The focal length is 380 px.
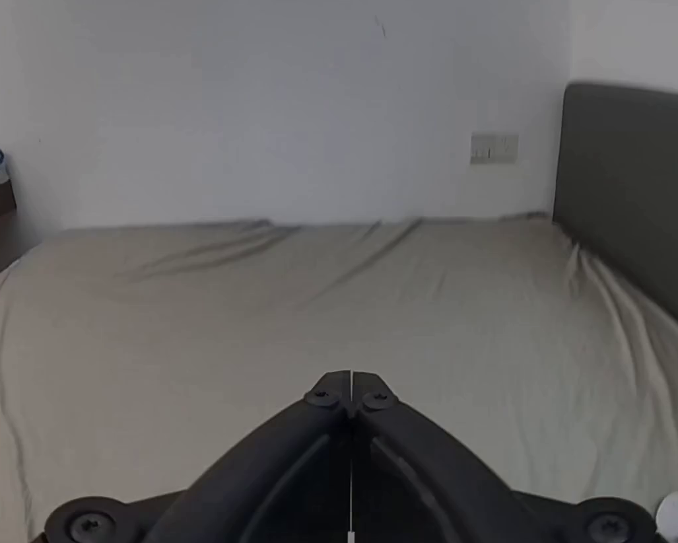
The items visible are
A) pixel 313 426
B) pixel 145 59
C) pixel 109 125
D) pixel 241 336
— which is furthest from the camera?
pixel 109 125

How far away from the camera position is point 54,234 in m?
1.283

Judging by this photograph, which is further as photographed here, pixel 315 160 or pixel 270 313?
pixel 315 160

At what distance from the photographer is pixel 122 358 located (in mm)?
695

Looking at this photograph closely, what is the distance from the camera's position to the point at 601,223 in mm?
933

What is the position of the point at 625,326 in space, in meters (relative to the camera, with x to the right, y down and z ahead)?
(0.637, 0.148, 0.681)

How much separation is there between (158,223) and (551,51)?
1572 millimetres

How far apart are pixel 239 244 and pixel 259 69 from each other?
569mm

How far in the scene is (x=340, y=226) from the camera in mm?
1269

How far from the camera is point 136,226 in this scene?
1.334m

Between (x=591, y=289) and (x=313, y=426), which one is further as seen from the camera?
(x=591, y=289)

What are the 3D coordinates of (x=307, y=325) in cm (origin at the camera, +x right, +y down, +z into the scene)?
(-6.7, 11.7, 80.4)

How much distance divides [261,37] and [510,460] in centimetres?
125.2

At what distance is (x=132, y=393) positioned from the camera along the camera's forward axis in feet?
2.023

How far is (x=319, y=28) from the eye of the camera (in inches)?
39.27

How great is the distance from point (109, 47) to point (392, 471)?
148.5 cm

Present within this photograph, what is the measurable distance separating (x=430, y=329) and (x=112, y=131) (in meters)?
1.260

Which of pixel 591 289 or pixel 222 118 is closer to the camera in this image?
pixel 591 289

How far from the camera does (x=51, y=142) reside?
1.162 meters

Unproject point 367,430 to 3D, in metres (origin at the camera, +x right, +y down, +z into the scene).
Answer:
(0.007, 0.039, 0.087)

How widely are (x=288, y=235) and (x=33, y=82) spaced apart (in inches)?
48.61

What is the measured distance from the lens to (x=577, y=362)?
628 mm

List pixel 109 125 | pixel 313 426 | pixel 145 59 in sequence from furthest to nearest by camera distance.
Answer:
pixel 109 125 → pixel 145 59 → pixel 313 426
